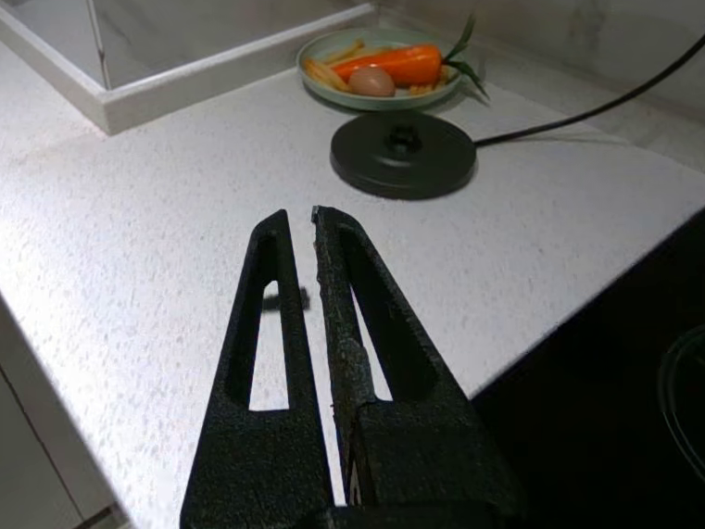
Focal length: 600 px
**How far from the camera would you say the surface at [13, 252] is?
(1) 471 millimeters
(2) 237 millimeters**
1

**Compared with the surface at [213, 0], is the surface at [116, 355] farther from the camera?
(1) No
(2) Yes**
1

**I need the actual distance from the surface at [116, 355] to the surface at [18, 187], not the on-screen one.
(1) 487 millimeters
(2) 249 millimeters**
2

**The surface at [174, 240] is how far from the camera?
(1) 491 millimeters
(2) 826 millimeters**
1

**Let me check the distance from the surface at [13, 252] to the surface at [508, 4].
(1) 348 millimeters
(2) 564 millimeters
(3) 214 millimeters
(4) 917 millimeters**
2

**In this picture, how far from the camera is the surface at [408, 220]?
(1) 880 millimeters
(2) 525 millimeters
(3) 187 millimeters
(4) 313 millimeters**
2

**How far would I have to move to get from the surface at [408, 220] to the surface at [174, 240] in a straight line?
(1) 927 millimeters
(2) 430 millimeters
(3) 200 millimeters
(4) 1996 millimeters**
3

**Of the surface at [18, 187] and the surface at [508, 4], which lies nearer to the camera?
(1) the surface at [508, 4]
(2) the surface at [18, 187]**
2

